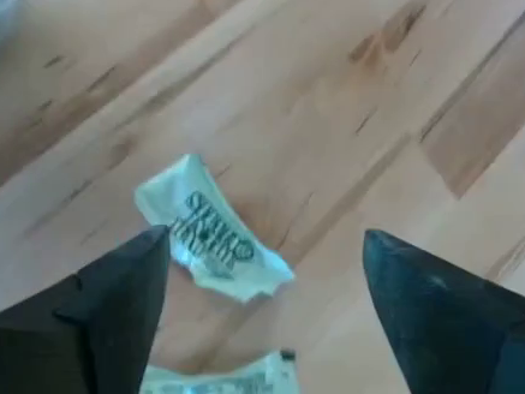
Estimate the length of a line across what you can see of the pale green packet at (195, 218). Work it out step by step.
Real size ~ 5.9 cm
Endpoints: (159, 174), (257, 293)
Apparent size = sqrt((257 - 159)**2 + (293 - 174)**2) = 154 px
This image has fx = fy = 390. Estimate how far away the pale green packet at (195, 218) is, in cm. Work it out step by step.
Distance = focal length * real size / apparent size = 390 * 5.9 / 154 = 14.9 cm
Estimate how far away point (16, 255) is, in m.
0.128
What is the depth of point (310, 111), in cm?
16.1
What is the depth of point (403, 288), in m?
0.087
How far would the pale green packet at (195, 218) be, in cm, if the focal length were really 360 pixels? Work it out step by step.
Distance = focal length * real size / apparent size = 360 * 5.9 / 154 = 13.8 cm
